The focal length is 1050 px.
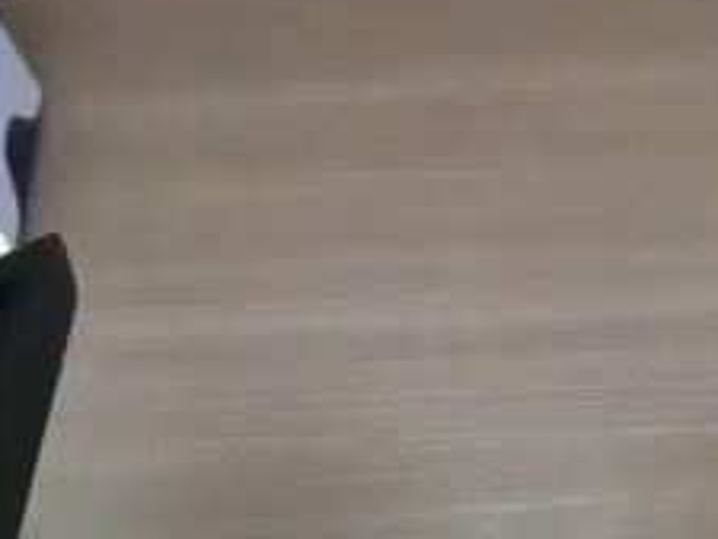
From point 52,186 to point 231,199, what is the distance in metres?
0.091

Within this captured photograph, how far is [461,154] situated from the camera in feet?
1.723

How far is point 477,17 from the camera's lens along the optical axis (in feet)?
1.879

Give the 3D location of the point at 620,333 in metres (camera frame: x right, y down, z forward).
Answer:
(0.120, 0.029, 0.470)

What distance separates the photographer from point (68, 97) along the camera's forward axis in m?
0.560

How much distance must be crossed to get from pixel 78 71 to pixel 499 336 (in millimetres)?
272

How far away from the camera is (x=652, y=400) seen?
17.80 inches

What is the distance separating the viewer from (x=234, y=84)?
55.6 cm

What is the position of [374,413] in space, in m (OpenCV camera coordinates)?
(0.008, 0.063, 0.454)

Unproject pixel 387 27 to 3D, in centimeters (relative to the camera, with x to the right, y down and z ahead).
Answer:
(1.7, -13.1, 57.3)

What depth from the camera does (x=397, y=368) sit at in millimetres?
464

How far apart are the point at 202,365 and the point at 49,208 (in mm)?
122

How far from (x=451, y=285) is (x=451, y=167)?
6.8cm

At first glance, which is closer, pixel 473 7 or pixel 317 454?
pixel 317 454

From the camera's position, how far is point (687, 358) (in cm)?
46.2

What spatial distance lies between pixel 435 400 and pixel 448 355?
0.075 ft

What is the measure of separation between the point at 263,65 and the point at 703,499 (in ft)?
1.024

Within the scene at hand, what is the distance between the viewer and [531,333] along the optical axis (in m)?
0.472

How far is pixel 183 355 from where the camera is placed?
471 millimetres
